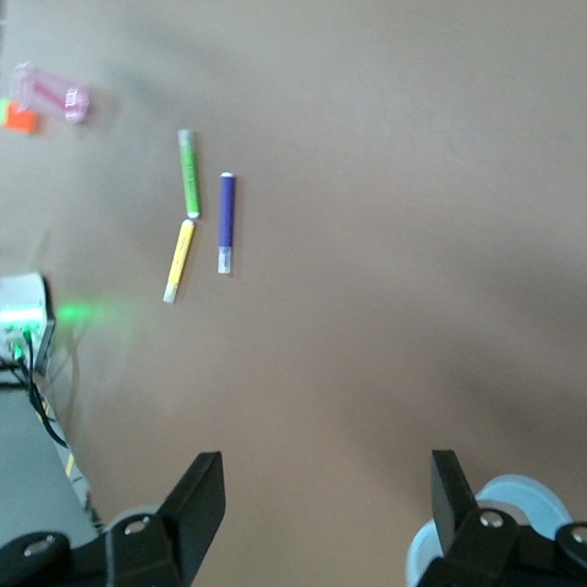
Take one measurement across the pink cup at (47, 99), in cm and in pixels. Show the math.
True size ≈ 8.5 cm
Edge pixels: (44, 114), (55, 75)
Size in pixels = √((55 - 44)² + (114 - 75)²) = 41 px
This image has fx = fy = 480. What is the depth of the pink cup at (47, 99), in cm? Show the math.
Depth = focal length · true size / size in pixels = 480 · 8.5 / 41 = 99.5 cm
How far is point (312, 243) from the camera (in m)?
0.533
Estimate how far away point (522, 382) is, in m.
0.381
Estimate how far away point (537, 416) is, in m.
0.373
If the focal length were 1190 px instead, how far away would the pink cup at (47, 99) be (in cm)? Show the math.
Depth = focal length · true size / size in pixels = 1190 · 8.5 / 41 = 246.7 cm
